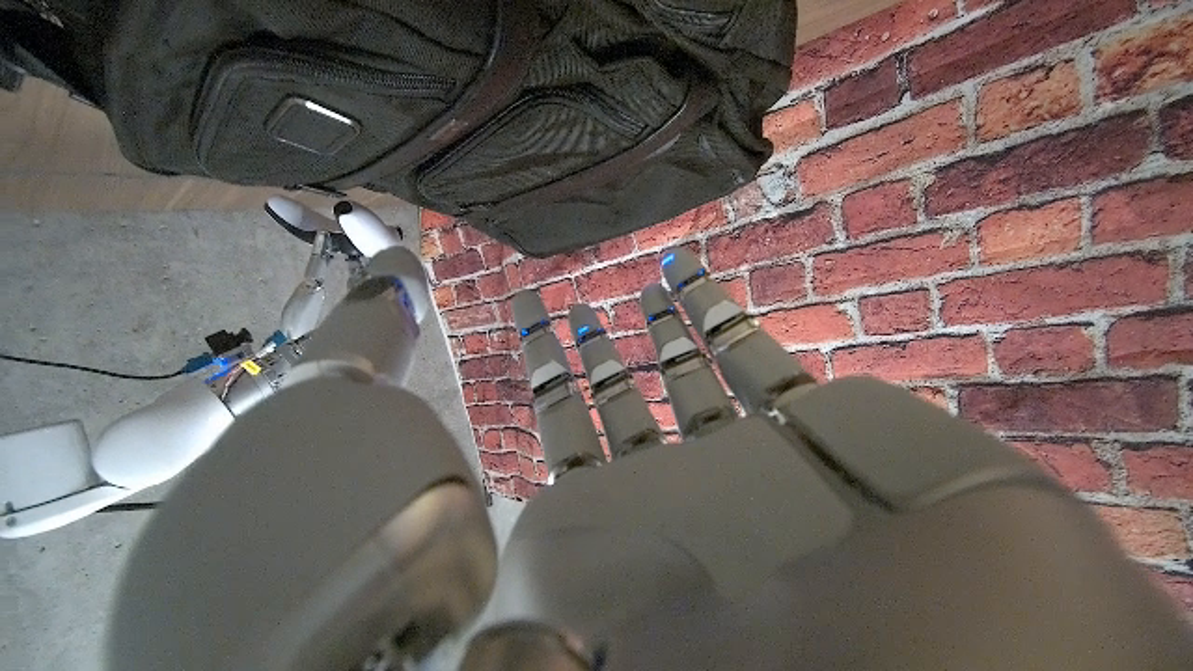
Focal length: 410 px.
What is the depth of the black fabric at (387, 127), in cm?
27.2
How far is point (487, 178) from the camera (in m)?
0.35
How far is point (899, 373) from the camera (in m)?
0.61
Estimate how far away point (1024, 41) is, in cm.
47.1
